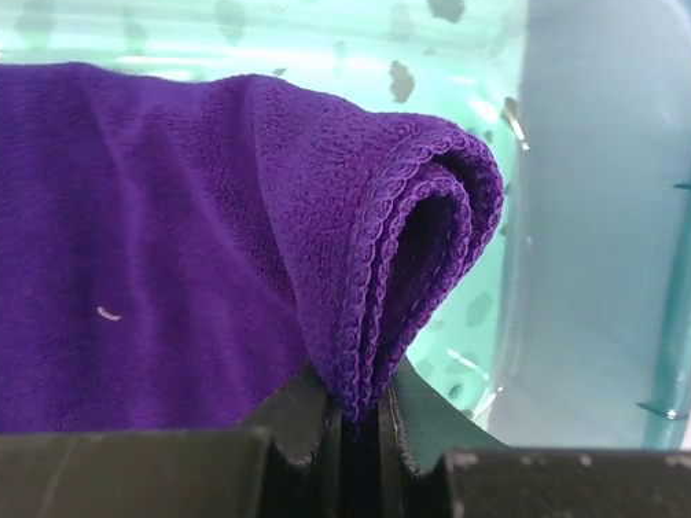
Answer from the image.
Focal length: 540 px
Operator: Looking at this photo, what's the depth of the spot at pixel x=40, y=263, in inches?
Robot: 5.8 inches, roughly.
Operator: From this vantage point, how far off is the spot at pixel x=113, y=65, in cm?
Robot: The spot at pixel x=113, y=65 sits about 17.8 centimeters away.
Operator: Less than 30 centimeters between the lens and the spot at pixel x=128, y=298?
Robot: yes
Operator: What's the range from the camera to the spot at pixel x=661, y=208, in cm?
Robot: That's 21.9 centimeters.
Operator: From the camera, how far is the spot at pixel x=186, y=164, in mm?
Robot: Roughly 156 millimeters from the viewpoint.
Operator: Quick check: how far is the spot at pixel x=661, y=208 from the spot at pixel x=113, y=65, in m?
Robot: I get 0.215 meters.
